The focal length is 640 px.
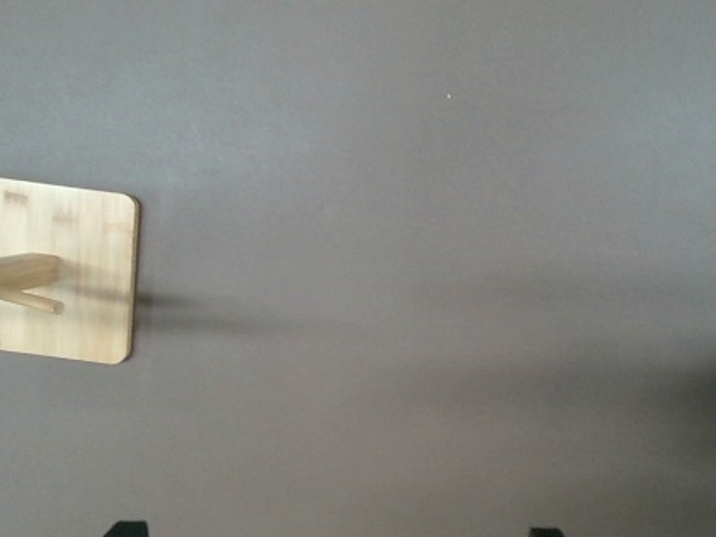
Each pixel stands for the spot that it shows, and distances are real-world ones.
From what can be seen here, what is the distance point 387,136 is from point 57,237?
0.316 metres

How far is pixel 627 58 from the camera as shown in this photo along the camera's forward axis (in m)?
0.585

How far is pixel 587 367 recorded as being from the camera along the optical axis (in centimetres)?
61.3

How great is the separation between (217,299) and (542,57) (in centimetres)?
37.1

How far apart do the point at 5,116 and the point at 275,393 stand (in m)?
0.352

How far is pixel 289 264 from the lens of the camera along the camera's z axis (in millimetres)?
608

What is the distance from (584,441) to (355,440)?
22.8 centimetres

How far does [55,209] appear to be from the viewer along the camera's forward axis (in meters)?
0.598

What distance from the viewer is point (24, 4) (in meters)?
0.591

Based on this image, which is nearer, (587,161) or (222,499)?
(587,161)

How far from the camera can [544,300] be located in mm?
607

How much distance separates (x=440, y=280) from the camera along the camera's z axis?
1.993 feet

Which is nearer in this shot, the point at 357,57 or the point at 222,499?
the point at 357,57

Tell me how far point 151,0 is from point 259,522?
1.643 ft

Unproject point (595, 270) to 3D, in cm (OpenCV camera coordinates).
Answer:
(22.6, 0.3, 60.4)

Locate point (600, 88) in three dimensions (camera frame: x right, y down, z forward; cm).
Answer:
(22.1, -16.3, 58.8)

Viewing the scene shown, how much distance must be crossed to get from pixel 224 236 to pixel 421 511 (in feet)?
1.096

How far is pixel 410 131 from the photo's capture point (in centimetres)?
59.5

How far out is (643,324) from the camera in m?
0.608

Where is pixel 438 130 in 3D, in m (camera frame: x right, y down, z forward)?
(0.074, -0.125, 0.594)
